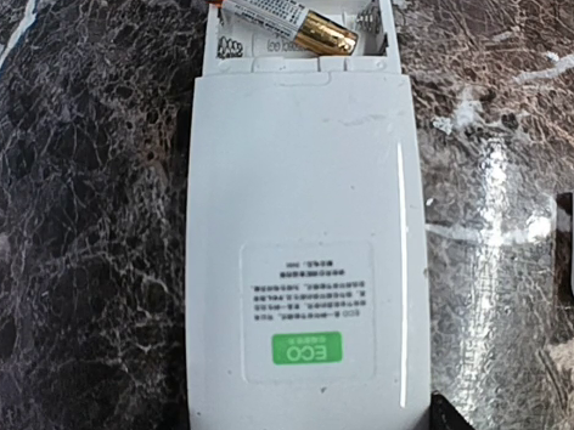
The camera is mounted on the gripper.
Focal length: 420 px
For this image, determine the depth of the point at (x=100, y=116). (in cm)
~11.6 cm
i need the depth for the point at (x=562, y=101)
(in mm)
~114 mm
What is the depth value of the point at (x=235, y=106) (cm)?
~9.6 cm
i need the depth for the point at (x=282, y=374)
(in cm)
~8.4 cm
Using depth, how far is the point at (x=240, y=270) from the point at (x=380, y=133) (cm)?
~4.5 cm
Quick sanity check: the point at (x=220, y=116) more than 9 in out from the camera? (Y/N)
N
